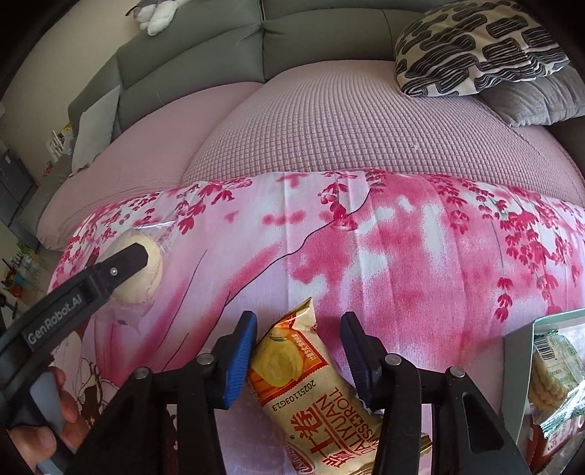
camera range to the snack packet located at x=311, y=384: 3 inches
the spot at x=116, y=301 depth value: 5 inches
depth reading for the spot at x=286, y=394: 3 inches
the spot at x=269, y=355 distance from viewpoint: 4 inches
